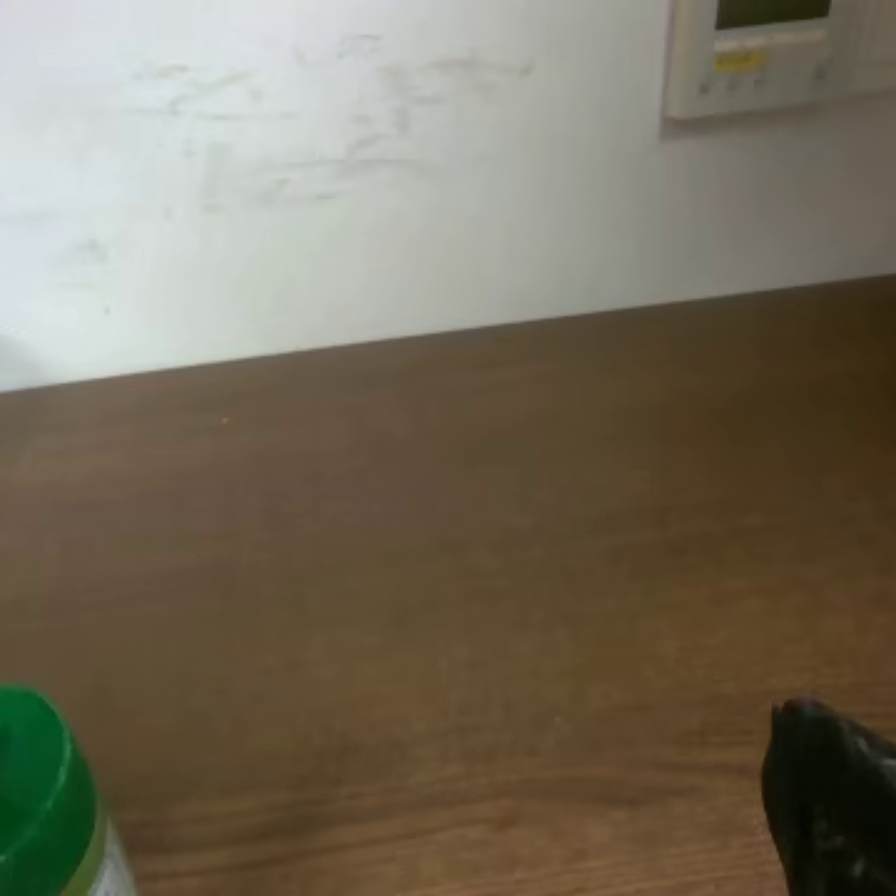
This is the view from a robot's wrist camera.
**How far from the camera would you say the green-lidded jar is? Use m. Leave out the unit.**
0.188

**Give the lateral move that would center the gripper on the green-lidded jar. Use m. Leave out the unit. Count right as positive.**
-0.073

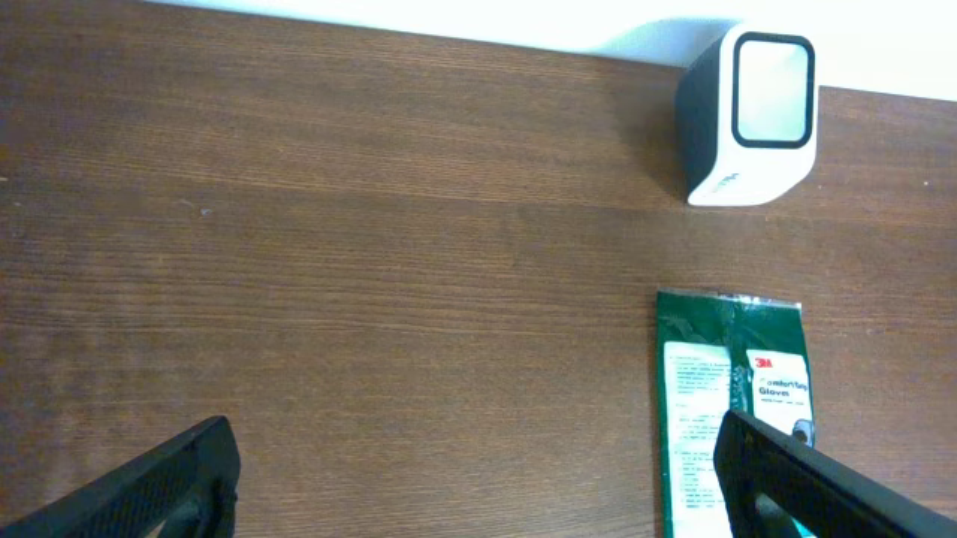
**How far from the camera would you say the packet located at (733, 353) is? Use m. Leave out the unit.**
0.387

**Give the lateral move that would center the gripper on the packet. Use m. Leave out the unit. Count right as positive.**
0.203

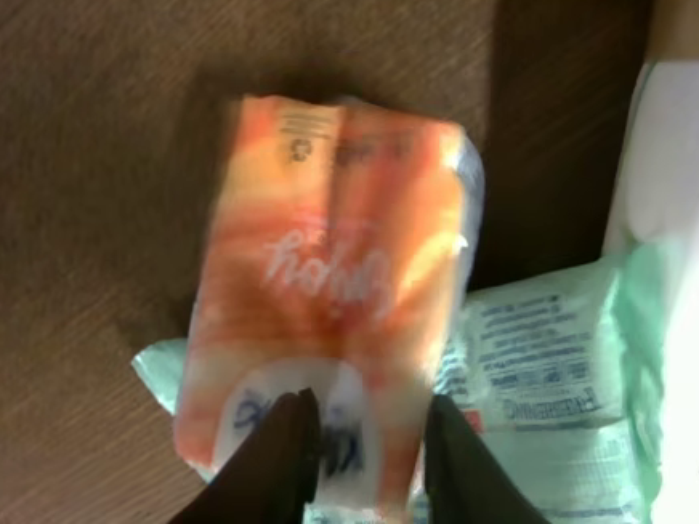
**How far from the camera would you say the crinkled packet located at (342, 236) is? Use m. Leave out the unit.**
0.097

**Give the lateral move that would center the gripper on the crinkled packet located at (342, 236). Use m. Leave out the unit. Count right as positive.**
-0.003

